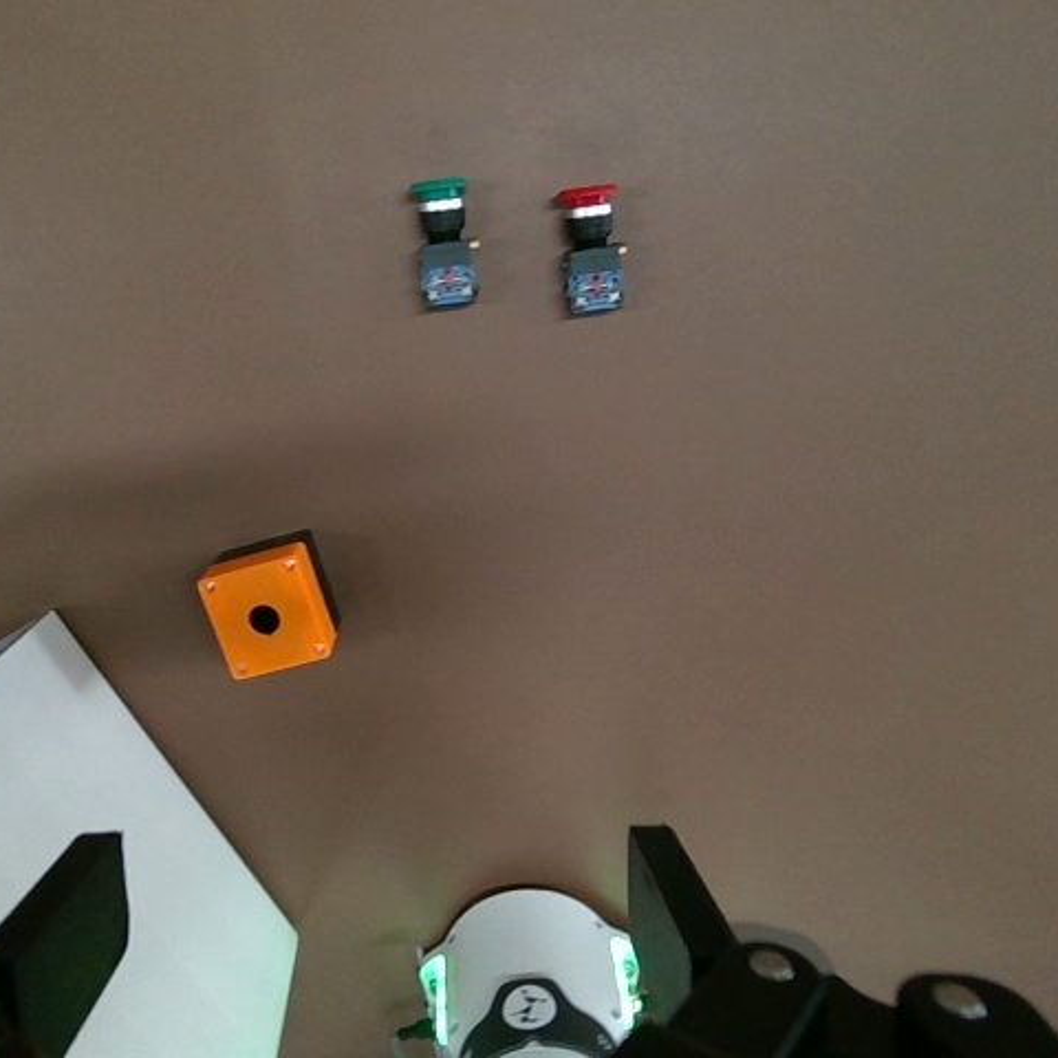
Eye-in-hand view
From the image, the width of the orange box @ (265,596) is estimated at 0.081 meters.
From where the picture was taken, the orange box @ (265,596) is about 0.582 meters away.
